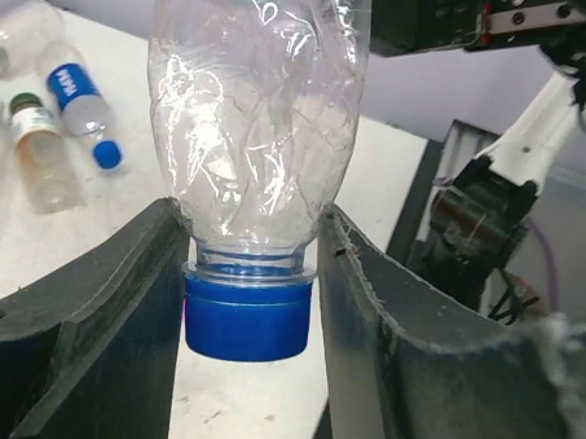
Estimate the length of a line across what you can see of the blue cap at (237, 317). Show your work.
True size ≈ 2.7 cm
Edges: (186, 315), (308, 322)
Size in the image = sqrt((308 - 186)^2 + (322 - 315)^2) = 122 px
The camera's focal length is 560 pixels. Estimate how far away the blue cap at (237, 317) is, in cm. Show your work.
Depth = focal length * true size / size in the image = 560 * 2.7 / 122 = 12.4 cm
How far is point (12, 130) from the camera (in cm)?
63.8
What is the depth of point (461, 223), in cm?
49.5
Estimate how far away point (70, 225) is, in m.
0.59
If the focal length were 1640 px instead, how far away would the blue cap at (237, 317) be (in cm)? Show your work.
Depth = focal length * true size / size in the image = 1640 * 2.7 / 122 = 36.3 cm
